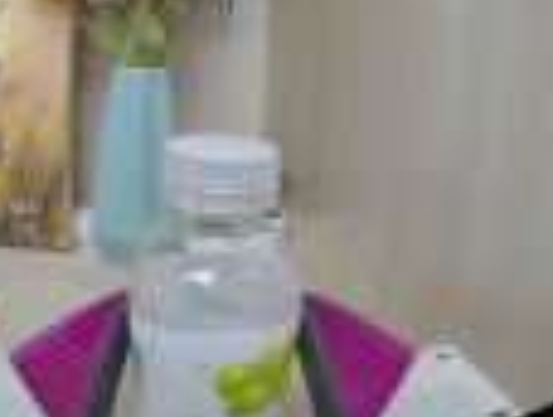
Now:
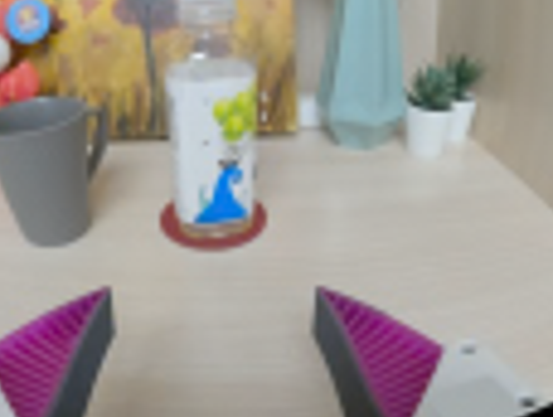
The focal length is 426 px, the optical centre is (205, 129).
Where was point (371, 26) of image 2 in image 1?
[132, 134]
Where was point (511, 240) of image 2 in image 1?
hidden
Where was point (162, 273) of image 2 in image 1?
out of view
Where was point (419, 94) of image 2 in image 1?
hidden
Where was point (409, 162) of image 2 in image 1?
hidden
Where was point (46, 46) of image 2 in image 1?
out of view
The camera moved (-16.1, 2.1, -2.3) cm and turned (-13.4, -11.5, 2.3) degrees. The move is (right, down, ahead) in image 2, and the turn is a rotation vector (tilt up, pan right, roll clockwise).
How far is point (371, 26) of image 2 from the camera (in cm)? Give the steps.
Same point in image 1: (132, 134)
Lens distortion: too large to triangulate
Depth ≈ 40.6 cm
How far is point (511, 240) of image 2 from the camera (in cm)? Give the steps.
Same point in image 1: hidden, so can't triangulate
Depth ≈ 28.1 cm
